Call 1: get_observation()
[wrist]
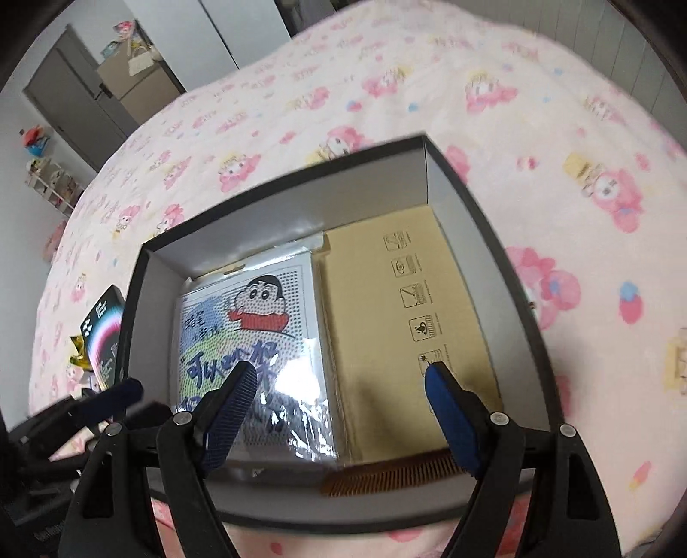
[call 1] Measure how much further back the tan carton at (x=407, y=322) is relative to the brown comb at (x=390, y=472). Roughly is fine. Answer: About 5 cm.
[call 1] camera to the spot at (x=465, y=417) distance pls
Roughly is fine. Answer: About 7 cm.
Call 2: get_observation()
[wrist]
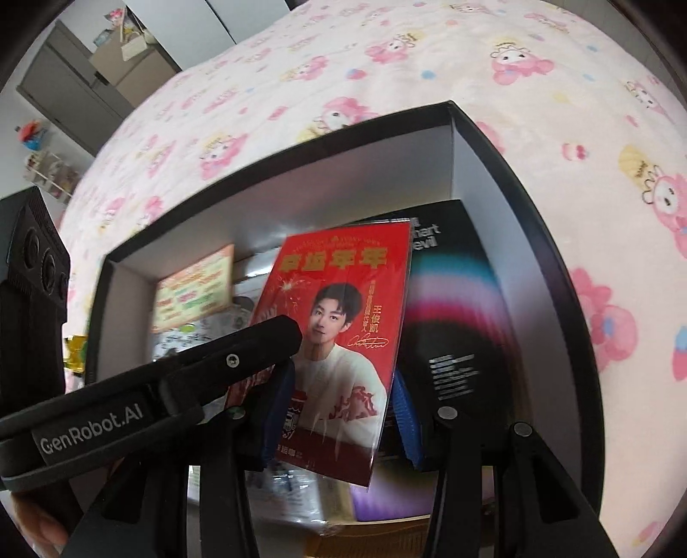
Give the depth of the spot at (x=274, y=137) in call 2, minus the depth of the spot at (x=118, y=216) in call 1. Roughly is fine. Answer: -18 cm.
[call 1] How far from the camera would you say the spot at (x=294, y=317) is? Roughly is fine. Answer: About 21 cm.
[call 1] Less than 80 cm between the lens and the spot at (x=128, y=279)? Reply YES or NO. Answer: YES.
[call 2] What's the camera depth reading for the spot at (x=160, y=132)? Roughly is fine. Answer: About 43 cm.
